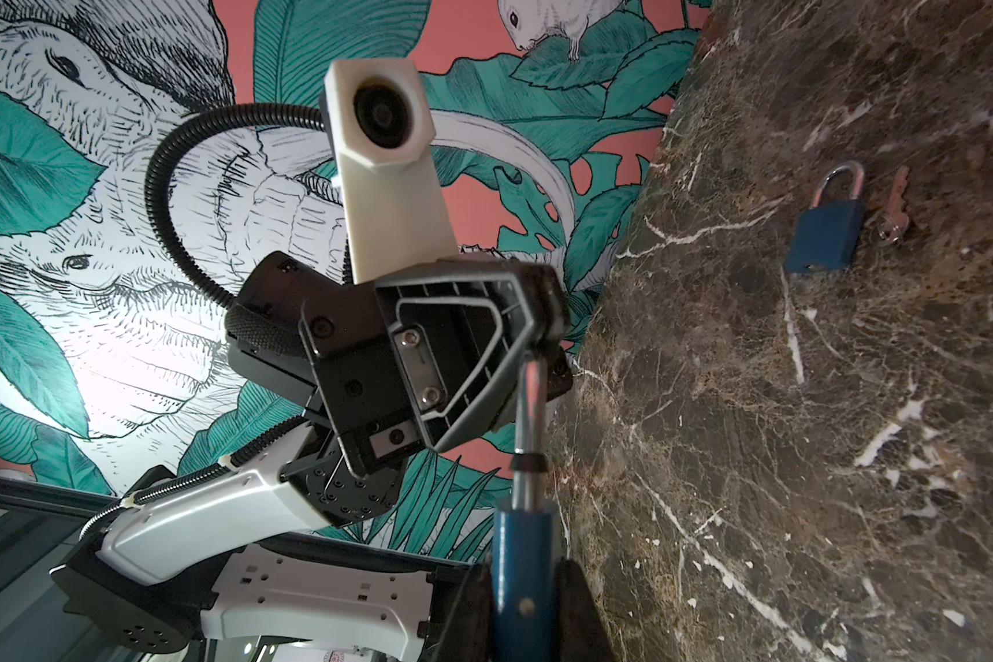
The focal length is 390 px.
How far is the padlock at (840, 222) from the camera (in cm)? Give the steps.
Actual size ≈ 3.3 cm
Edge pixels: (805, 211), (860, 229)
Apparent size = sqrt((860 - 805)^2 + (229 - 211)^2) = 58 px
Depth = focal length * actual size / apparent size = 390 * 3.3 / 58 = 22.2 cm
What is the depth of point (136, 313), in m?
0.567
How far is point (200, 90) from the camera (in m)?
0.492
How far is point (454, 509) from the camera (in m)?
0.754
